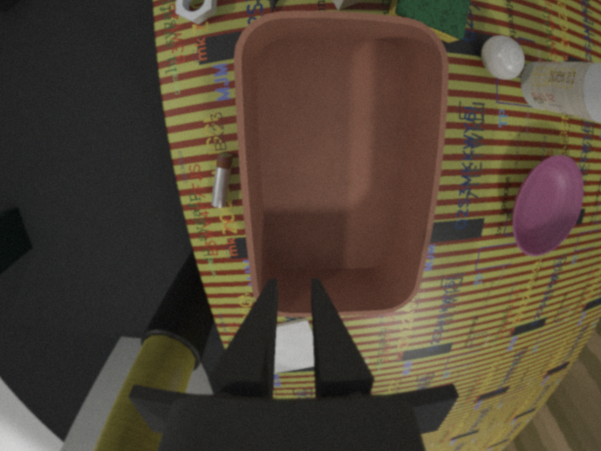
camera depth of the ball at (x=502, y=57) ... 0.19 metres.
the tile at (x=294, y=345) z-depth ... 0.36 metres.
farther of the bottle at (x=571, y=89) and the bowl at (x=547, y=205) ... The bowl.
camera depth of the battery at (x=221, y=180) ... 0.26 metres.
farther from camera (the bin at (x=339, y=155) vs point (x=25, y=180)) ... Point (x=25, y=180).
